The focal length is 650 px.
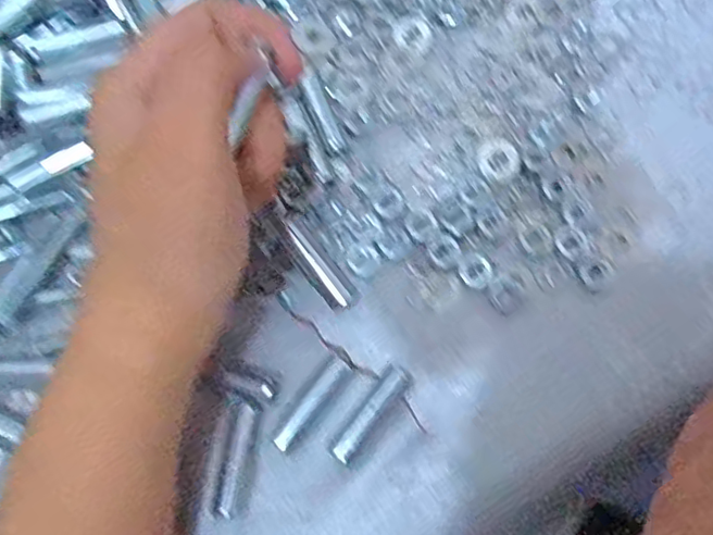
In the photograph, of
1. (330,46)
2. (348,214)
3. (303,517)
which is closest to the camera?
(303,517)

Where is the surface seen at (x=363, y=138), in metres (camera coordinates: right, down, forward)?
(0.003, -0.055, 0.279)

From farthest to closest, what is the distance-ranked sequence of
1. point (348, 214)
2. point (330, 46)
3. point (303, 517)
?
1. point (330, 46)
2. point (348, 214)
3. point (303, 517)

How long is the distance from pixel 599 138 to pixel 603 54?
43 mm

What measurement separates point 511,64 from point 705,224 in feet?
0.350

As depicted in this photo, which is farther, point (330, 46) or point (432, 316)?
point (330, 46)

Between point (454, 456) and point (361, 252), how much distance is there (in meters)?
0.086

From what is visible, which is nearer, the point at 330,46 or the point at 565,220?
the point at 565,220

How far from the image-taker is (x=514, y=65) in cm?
28.4

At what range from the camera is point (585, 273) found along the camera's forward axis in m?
0.249

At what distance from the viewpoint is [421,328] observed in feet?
0.826

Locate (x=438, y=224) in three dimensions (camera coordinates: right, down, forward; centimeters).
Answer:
(3.3, -1.7, 26.0)

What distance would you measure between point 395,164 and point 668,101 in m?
0.121

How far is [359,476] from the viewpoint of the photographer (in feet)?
0.777

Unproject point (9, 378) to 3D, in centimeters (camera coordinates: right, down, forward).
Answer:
(-13.6, 4.4, 26.1)

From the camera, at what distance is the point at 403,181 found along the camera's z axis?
10.63 inches

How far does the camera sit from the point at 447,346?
0.248 meters

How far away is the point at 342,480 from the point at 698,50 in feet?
0.779

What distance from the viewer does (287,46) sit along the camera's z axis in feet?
0.687

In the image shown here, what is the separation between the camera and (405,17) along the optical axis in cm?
29.8

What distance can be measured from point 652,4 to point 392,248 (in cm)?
16.8

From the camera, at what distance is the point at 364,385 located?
0.246 m
